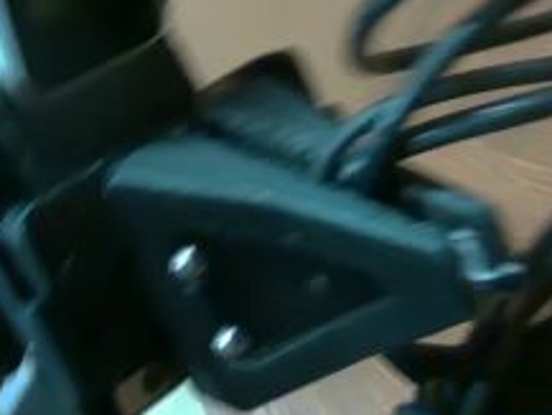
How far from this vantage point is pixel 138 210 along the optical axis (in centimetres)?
17.3

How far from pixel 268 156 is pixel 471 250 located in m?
0.052

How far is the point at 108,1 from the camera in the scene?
18.2cm

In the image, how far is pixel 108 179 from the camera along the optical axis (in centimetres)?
17.6

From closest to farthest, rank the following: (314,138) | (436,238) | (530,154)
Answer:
(436,238)
(314,138)
(530,154)

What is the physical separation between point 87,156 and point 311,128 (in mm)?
52

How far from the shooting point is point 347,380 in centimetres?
77.6

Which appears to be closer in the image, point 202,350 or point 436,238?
point 436,238

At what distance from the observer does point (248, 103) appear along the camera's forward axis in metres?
0.193

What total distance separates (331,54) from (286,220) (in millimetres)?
901

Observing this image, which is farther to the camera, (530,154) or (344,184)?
(530,154)

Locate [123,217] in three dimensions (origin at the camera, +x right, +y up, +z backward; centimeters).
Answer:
(-3.3, -0.2, -17.7)

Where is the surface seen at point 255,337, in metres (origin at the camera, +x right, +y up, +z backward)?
(-0.005, -0.028, -0.180)

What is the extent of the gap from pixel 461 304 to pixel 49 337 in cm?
9.2

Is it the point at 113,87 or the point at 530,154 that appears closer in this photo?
the point at 113,87

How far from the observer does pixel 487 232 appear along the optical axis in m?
0.143

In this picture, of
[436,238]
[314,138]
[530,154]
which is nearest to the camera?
[436,238]

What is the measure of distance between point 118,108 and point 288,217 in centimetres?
5.7

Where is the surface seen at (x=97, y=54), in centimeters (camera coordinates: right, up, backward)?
(-4.1, 3.5, -18.5)

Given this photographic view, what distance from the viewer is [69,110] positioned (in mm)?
182

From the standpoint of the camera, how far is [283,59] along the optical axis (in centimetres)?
23.1

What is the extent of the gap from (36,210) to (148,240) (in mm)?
25

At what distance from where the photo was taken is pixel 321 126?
17.7 cm
